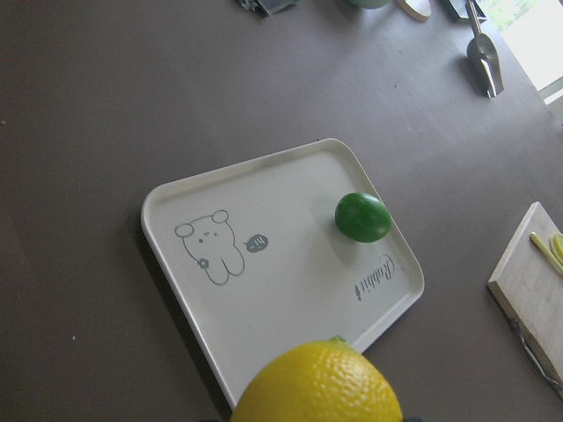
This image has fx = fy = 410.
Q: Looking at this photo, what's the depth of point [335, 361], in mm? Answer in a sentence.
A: Point [335, 361] is at a depth of 142 mm.
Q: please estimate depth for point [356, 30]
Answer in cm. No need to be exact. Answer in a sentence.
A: From where the picture was taken, point [356, 30] is about 72 cm away.
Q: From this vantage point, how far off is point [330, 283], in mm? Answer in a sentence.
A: Point [330, 283] has a depth from the camera of 440 mm.
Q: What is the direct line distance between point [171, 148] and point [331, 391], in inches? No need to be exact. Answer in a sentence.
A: The actual distance between point [171, 148] and point [331, 391] is close to 13 in.
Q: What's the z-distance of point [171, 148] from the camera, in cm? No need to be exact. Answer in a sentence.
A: The camera is separated from point [171, 148] by 40 cm.
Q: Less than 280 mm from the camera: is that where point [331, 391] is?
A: Yes.
